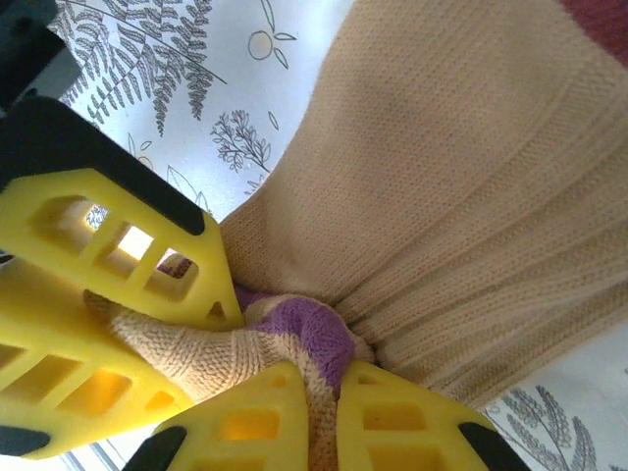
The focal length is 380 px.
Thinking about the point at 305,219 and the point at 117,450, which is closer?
the point at 305,219

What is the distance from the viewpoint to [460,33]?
0.239ft

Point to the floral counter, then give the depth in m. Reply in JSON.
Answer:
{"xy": [295, 59], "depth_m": 0.104}

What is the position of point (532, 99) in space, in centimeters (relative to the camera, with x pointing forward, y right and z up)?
(7.0, 4.0, 2.5)

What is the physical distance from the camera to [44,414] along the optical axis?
0.240ft

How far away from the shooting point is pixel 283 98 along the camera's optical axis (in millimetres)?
109

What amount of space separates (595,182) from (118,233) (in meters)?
0.090

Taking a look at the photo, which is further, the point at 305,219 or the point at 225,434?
the point at 305,219

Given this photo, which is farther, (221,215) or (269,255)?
(221,215)

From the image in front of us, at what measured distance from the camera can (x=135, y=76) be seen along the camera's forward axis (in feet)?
0.450

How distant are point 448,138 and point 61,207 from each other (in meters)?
0.076

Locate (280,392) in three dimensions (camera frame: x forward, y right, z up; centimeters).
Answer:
(7.5, -0.7, -3.1)

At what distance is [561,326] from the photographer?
8.0 cm

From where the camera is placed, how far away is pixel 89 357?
0.247 ft

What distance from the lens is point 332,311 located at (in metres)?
0.092

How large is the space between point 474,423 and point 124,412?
72 mm

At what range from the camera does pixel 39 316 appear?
6.8cm
